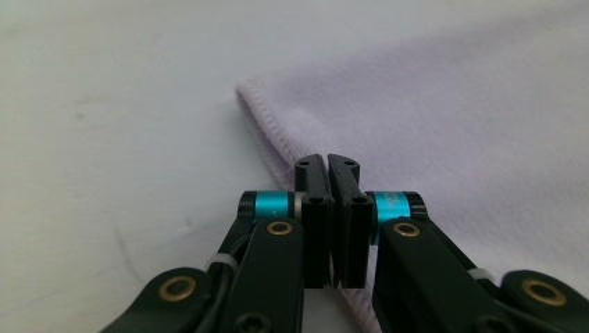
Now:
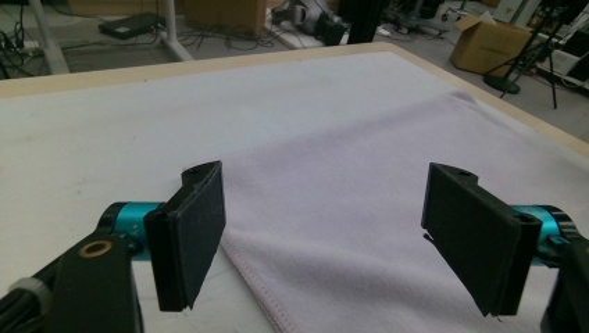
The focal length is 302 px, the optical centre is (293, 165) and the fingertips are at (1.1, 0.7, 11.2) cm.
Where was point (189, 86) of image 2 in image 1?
out of view
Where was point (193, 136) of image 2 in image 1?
[248, 36]
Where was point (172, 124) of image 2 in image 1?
[218, 17]
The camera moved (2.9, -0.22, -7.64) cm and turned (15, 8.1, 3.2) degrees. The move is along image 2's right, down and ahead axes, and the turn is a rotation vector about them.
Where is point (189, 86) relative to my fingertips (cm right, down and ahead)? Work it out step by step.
In image 1: out of view, so can't triangulate
Depth by eye ≈ 31.4 cm
Right of the camera = (x − centre x) × depth ÷ focal length = (189 − 293) × 31.4 ÷ 302 = -10.8 cm
Down from the camera = (y − centre y) × depth ÷ focal length = (86 − 165) × 31.4 ÷ 302 = -8.2 cm
From the fingertips = (right, down, depth) − fingertips = (-10.8, -8.2, 31.4) − (1.1, 0.7, 11.2) = (-11.9, -8.9, 20.2) cm
Between the fingers? no
